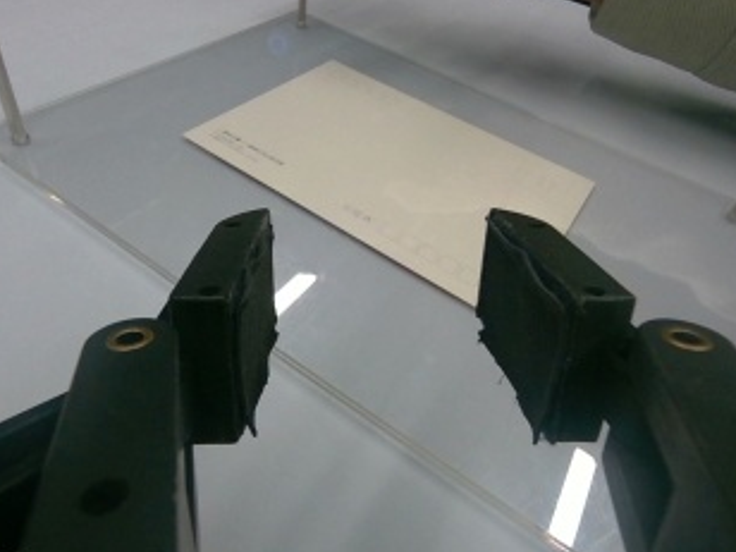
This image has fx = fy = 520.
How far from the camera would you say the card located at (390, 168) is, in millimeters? around 275 millimeters
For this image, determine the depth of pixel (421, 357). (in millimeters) around 194 millimeters
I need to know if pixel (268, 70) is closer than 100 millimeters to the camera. no
